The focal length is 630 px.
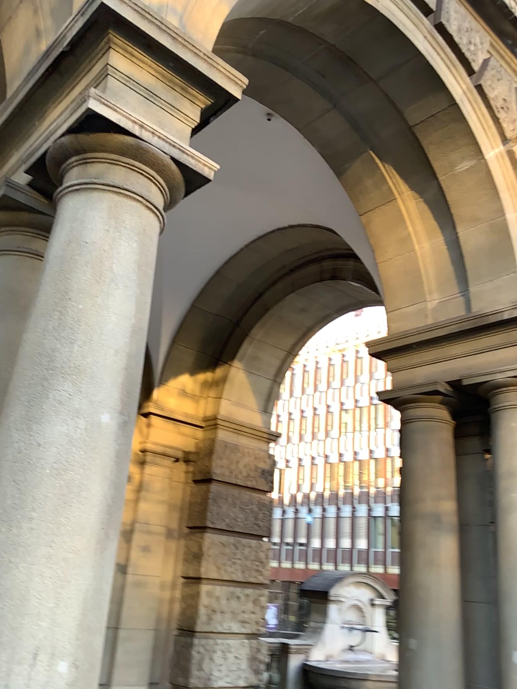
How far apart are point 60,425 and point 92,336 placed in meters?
0.28

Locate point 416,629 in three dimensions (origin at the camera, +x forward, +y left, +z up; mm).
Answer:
(3901, -969, -1758)

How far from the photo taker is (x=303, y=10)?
3388 millimetres

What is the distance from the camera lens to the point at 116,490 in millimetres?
1796

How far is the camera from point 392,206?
184 inches

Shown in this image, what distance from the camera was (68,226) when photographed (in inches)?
78.5

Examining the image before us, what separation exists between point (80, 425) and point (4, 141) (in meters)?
1.54

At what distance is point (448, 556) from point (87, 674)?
2.91 m

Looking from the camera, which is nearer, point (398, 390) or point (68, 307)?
point (68, 307)

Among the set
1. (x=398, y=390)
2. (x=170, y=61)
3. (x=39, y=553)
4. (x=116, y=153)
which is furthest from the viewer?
(x=398, y=390)

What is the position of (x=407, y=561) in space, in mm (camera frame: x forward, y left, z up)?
(4055, -951, -1392)

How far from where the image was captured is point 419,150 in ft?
14.2

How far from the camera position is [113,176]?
2074 mm

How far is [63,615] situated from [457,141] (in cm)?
371

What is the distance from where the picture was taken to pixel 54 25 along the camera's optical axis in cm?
284

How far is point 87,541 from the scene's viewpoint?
5.46 feet

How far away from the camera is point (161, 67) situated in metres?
2.21

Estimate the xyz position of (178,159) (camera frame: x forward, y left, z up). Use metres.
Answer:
(2.17, 0.28, 0.64)

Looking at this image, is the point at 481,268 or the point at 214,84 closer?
the point at 214,84

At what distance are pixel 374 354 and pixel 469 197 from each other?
130 centimetres

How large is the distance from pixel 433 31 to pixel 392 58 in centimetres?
31

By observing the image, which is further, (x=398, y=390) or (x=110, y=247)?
(x=398, y=390)

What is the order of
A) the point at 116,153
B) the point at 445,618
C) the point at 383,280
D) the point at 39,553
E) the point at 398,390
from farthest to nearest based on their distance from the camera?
the point at 383,280 > the point at 398,390 > the point at 445,618 > the point at 116,153 > the point at 39,553
